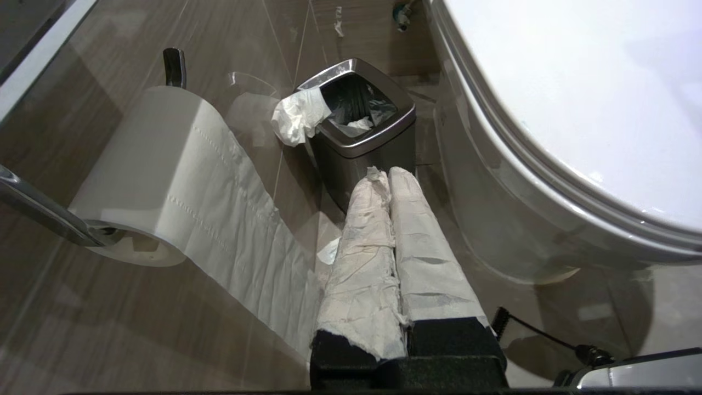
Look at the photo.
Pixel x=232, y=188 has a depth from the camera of 0.26 meters.
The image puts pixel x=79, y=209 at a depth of 0.18 meters.
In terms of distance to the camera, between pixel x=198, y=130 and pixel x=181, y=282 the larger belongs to pixel x=181, y=282.
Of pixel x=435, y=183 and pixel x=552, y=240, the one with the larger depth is pixel x=435, y=183.
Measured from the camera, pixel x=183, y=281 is 0.35 meters away.
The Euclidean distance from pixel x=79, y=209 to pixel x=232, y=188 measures 0.10 meters.
